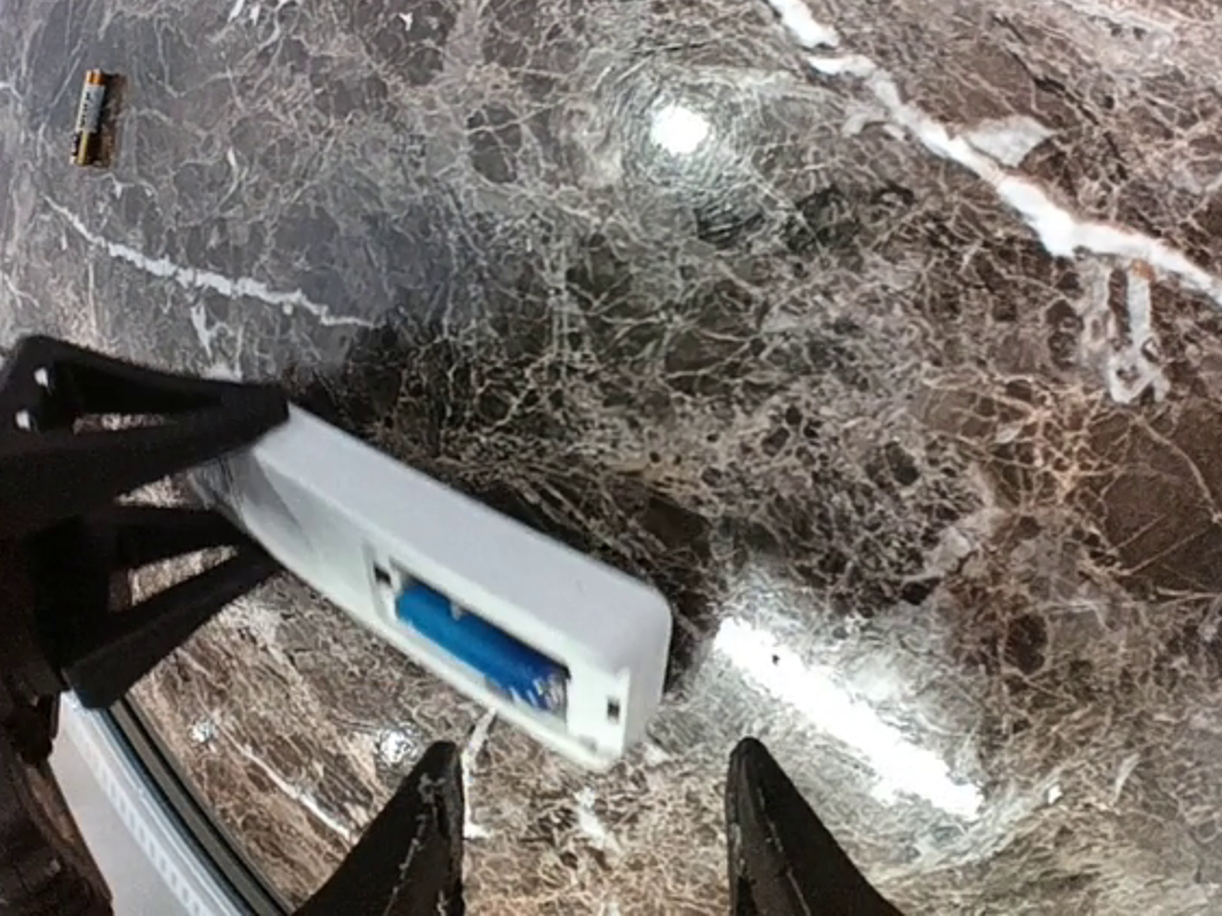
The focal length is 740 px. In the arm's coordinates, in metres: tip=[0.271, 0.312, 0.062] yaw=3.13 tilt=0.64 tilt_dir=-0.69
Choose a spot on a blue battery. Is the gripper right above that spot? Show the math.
Blue battery: pixel (513, 667)
Going straight down, the gripper lands at: (724, 650)
Error right in the picture ≈ -0.030 m
Error up in the picture ≈ 0.001 m
Picture right, in the arm's axes = (cos(yaw), sin(yaw)) = (cos(3.13), sin(3.13)) = (-1.000, 0.012)
Picture up, in the arm's axes = (-sin(yaw), cos(yaw)) = (-0.012, -1.000)
Move = error right · picture right + error up · picture up = -0.030 · (-1.000, 0.012) + 0.001 · (-0.012, -1.000) = (0.030, -0.001) m
Target = tip + move = (0.271, 0.312) + (0.030, -0.001) = (0.301, 0.311) m
Distance to move = √(0.030² + (-0.001)²) = 0.030 m
Lined up (within 0.02 m)? 0.030 ≥ 0.02, so no
